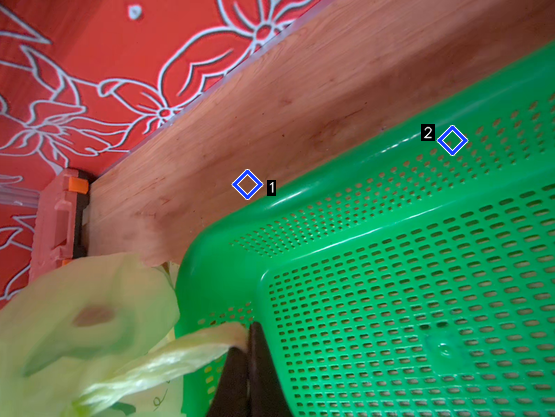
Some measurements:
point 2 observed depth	0.161 m
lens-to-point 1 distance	0.314 m
